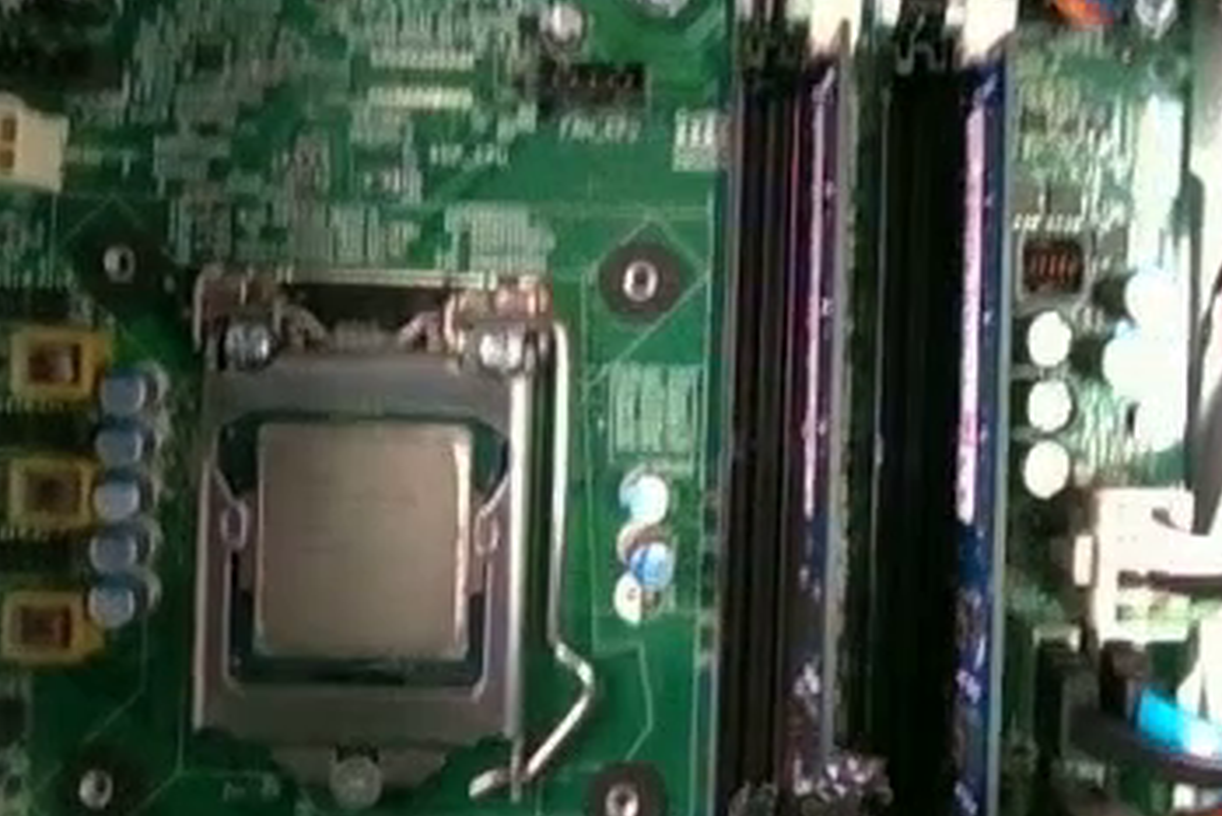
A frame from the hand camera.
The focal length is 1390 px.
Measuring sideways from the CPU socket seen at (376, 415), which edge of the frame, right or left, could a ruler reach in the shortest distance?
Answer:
Left.
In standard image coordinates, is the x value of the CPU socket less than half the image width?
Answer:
Yes.
